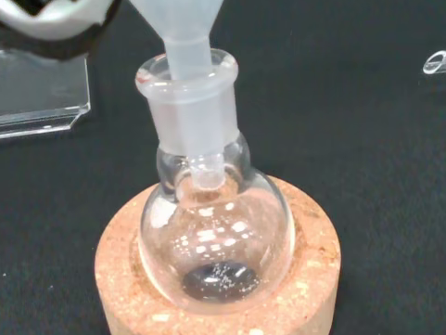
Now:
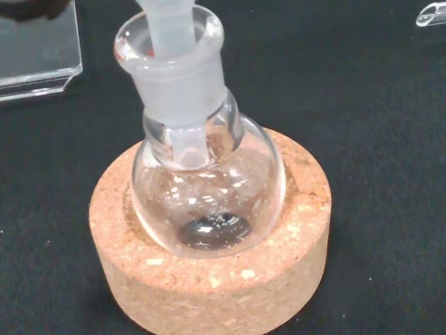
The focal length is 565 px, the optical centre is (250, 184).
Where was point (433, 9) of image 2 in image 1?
[440, 57]
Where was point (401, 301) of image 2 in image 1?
out of view
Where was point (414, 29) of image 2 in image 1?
[421, 75]
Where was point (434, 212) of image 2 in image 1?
[442, 266]
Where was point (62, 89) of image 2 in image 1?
[69, 127]
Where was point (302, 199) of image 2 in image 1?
[311, 255]
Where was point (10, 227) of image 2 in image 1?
[13, 270]
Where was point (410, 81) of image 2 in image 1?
[417, 128]
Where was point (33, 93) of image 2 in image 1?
[39, 130]
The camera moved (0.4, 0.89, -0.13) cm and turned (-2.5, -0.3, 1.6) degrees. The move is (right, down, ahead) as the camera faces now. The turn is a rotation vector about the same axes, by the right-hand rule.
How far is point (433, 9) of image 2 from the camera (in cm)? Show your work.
Same point in image 1: (440, 57)
Lens distortion: small
Corrected for the turn = (440, 57) rotated by (2.5, 0.3, -1.6) degrees = (441, 25)
Parallax in y = 25 - 9 = 16 px
Pixels from centre = 25 - 184 = -159 px
Depth = (focal length × move down - pixels from centre × move ahead) / parallax = (565 × 0.89 - (-159) × (-0.13)) / 16 = (502.85 - 20.67) / 16 = 482.18 / 16 = 30.1 cm
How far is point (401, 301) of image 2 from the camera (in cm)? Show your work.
Same point in image 1: out of view, so can't triangulate
Depth ≈ 18.9 cm
